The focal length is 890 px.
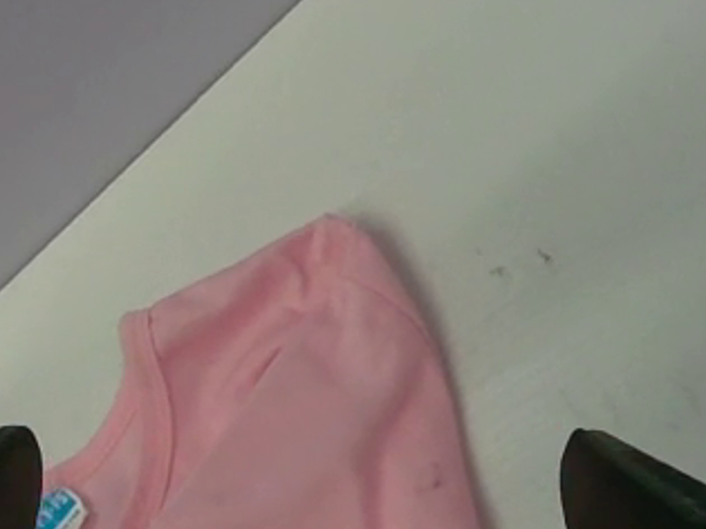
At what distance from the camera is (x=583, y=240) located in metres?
0.295

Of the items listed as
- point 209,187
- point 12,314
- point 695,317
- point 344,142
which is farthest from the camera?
point 12,314

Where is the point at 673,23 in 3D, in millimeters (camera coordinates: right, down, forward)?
(105, -79, 302)

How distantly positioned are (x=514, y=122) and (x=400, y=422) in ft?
0.375

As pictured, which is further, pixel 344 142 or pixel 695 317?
pixel 344 142

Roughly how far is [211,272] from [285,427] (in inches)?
3.73

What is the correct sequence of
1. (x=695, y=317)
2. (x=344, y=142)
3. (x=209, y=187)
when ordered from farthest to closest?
(x=209, y=187) > (x=344, y=142) > (x=695, y=317)

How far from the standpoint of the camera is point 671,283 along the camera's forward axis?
276 mm

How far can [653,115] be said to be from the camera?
0.296 m

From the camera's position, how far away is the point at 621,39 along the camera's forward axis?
0.310 m

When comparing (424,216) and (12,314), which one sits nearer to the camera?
(424,216)

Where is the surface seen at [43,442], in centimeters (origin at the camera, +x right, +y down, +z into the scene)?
(-14.6, 8.4, 40.4)

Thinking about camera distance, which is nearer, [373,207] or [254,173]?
[373,207]

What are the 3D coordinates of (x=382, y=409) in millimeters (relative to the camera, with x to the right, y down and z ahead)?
(10, 50, 301)

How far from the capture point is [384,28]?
0.368m

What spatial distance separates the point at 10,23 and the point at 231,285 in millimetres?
135

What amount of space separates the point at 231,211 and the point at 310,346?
0.087 meters

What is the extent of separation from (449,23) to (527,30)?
1.33 inches

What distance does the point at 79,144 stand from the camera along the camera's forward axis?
16.07 inches

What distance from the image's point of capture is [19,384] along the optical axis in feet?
1.393

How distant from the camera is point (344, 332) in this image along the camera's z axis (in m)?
0.321

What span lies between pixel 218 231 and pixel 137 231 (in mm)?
51

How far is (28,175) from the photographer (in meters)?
0.409
